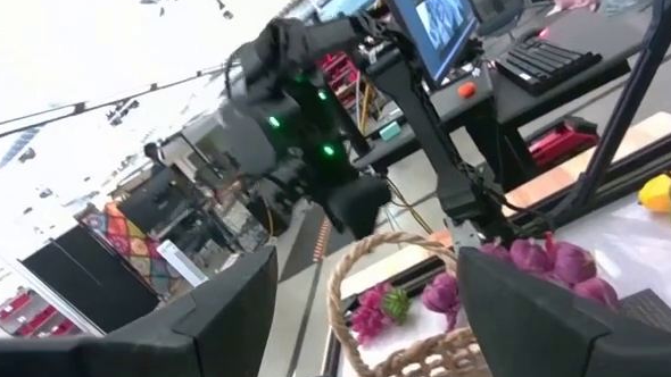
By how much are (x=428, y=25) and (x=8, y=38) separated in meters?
3.46

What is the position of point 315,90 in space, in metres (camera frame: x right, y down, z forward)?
(-0.022, -0.107, 0.402)

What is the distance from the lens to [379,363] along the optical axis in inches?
12.66

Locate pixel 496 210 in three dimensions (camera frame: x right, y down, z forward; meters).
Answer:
(0.282, 0.039, 0.644)

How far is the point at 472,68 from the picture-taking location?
1.14 m

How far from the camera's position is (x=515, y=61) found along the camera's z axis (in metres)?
1.12

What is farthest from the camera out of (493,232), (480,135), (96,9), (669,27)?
(96,9)

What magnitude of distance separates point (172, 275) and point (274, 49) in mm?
5018

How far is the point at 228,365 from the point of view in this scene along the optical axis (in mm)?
70

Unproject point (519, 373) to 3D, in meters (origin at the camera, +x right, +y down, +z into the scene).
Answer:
(0.039, 0.039, 0.076)

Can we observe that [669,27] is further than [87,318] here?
No

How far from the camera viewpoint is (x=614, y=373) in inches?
2.09

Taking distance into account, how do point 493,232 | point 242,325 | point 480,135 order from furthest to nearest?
point 480,135 → point 493,232 → point 242,325

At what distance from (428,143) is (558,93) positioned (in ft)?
1.60

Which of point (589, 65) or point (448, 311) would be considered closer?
point (448, 311)

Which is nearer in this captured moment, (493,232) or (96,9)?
(493,232)

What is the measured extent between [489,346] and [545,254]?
51.5cm

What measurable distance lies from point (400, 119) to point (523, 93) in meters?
0.35

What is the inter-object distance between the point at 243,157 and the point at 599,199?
1.815 feet

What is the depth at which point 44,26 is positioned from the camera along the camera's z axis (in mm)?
3004

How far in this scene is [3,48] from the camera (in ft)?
9.57

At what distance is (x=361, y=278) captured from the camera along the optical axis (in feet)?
2.81

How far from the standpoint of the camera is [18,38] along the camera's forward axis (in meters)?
2.93
